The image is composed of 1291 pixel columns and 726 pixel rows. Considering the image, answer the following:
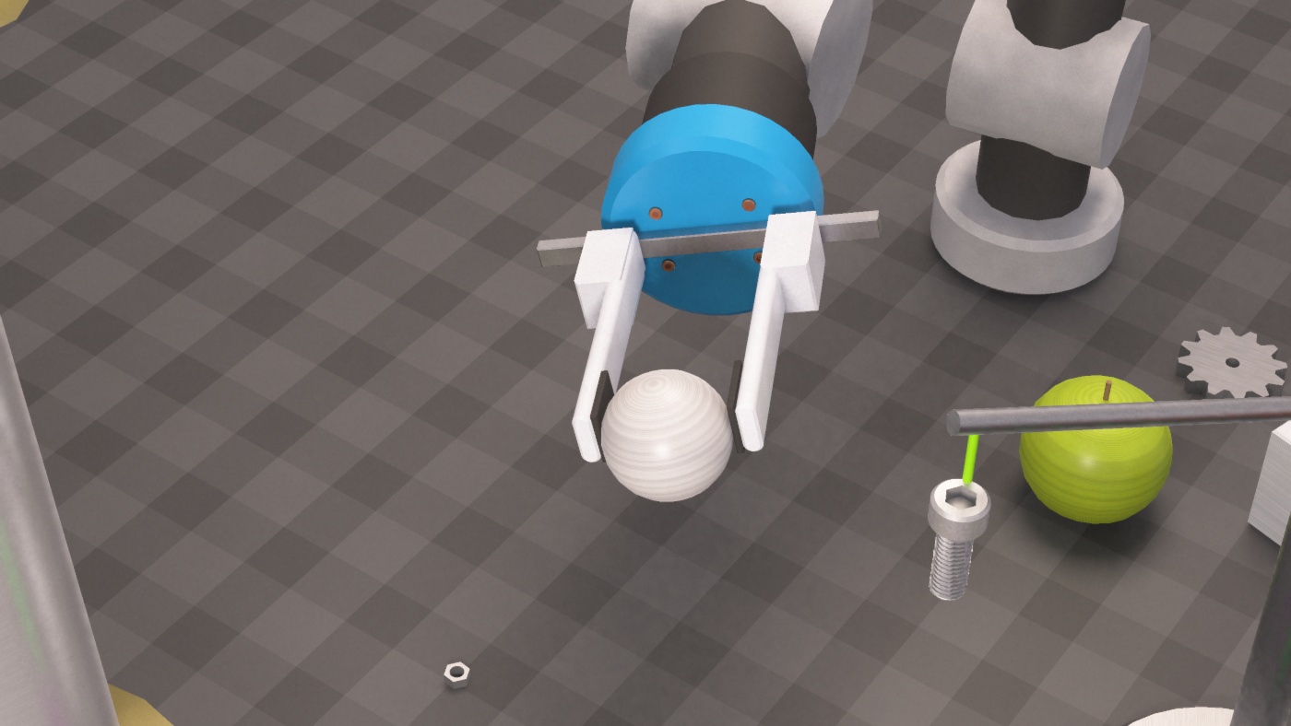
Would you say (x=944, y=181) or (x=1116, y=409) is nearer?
(x=1116, y=409)

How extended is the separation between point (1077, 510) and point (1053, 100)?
20.0 centimetres

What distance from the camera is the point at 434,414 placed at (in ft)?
3.71

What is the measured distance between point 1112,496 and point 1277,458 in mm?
74

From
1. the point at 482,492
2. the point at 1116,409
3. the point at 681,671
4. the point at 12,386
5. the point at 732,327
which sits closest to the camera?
the point at 12,386

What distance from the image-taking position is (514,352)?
1165 mm

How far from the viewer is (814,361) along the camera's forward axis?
116.4cm

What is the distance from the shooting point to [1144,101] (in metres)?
1.32

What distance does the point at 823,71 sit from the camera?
95.6 centimetres

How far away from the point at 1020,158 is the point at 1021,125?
25mm

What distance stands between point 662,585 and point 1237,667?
0.811 ft

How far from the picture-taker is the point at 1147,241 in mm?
1235

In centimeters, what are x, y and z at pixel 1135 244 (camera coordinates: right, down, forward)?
(25.0, -6.0, 123.3)

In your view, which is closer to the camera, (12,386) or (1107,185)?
(12,386)

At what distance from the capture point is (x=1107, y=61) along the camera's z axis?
1123 millimetres

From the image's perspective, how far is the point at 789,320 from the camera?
1186mm

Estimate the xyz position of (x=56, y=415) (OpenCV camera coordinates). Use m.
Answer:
(-0.274, 0.025, 1.126)
